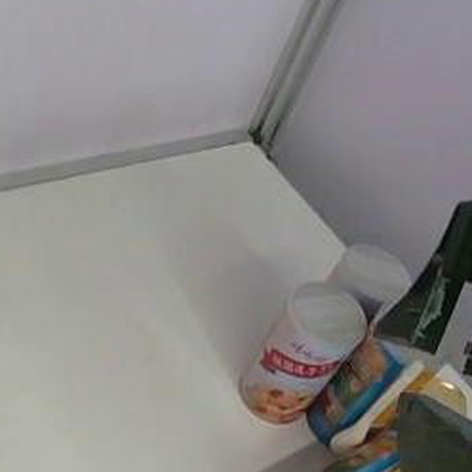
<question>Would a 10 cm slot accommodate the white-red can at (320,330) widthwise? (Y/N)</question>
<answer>Y.</answer>
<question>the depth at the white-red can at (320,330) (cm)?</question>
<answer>57.3</answer>
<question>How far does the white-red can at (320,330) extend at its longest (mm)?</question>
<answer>131</answer>
